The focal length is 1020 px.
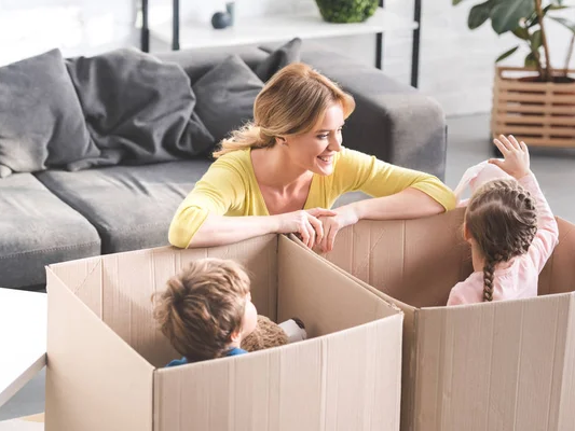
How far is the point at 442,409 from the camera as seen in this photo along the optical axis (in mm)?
1369

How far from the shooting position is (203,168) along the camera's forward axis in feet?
11.7

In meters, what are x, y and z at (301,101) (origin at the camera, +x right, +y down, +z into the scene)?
(0.03, -0.22, 2.01)

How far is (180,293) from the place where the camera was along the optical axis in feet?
4.52

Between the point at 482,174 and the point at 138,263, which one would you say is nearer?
the point at 138,263

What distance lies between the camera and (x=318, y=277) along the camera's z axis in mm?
1598

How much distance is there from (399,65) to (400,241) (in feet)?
11.4

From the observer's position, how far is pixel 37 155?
3447mm

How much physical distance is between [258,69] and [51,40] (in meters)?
1.08

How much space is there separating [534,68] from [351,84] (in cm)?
146

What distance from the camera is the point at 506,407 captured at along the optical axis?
138cm

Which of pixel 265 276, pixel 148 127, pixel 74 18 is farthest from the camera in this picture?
pixel 74 18

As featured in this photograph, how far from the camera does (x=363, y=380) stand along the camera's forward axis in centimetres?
127

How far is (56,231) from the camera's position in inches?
120

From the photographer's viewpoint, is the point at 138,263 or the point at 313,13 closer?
the point at 138,263

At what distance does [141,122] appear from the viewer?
11.7 feet

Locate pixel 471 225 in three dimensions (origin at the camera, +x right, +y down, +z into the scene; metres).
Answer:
(0.32, 0.02, 1.78)

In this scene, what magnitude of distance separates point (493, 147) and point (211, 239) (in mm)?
3406

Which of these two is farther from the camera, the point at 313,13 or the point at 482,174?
the point at 313,13

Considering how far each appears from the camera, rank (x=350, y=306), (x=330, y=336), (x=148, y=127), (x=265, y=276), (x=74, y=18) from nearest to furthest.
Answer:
(x=330, y=336), (x=350, y=306), (x=265, y=276), (x=148, y=127), (x=74, y=18)

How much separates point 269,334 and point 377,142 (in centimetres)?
195

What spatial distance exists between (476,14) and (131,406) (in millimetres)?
3667

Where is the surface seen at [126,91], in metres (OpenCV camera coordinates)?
(-0.56, -0.44, 3.58)
